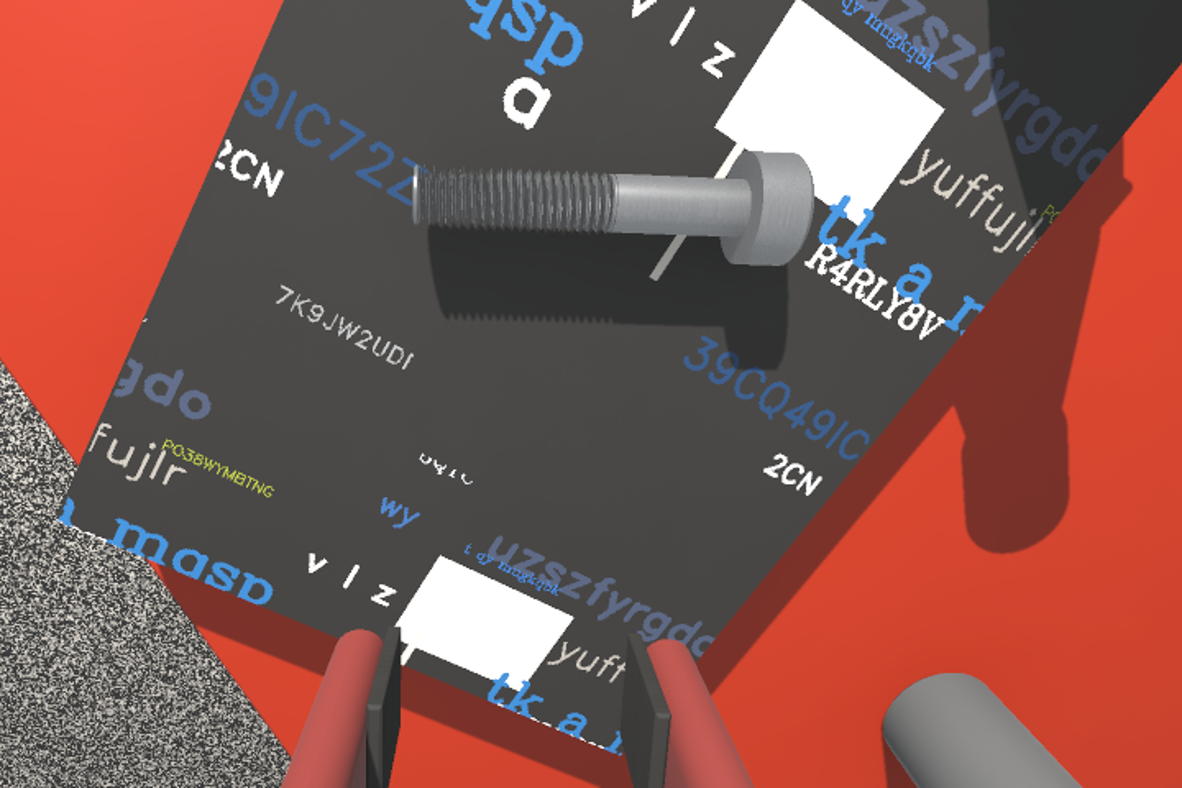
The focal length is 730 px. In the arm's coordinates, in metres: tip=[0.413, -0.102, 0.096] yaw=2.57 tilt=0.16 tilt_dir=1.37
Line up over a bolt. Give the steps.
Bolt: at (642, 204)
Going straight down, the gripper lands at: (495, 518)
Gap right in the image ≈ 0.025 m
Gap up in the image ≈ 0.081 m
Image right, in the arm's axes = (cos(yaw), sin(yaw)) = (cos(2.57), sin(2.57)) = (-0.841, 0.541)
Image up, in the arm's axes = (-sin(yaw), cos(yaw)) = (-0.541, -0.841)
Move = gap right * image right + gap up * image up = 0.025 * (-0.841, 0.541) + 0.081 * (-0.541, -0.841) = (-0.065, -0.055) m
Target = tip + move = (0.413, -0.102) + (-0.065, -0.055) = (0.348, -0.157) m
Length of the move = sqrt((-0.065)^2 + (-0.055)^2) = 0.085 m
Lined up to begin with (within 0.02 m)? 0.085 >= 0.02, so no
